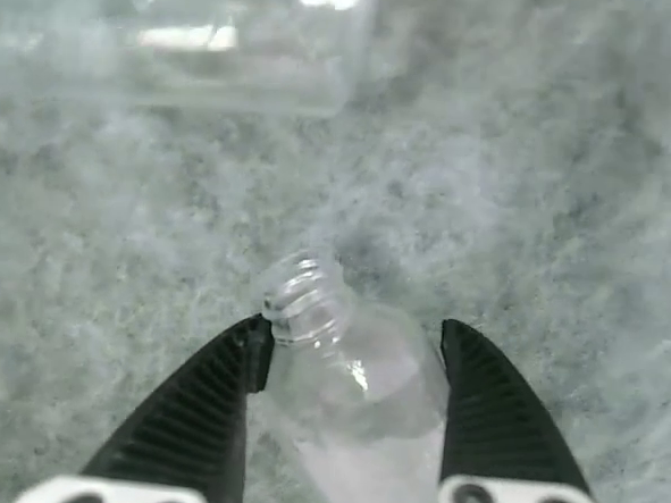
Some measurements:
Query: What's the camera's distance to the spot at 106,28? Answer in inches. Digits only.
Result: 4.1
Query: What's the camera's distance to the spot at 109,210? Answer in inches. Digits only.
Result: 4.6
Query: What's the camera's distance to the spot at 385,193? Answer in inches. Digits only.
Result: 4.9
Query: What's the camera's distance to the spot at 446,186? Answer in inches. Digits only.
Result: 4.9
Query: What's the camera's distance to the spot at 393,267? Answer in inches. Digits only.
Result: 5.2
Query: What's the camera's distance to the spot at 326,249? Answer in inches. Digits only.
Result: 5.0
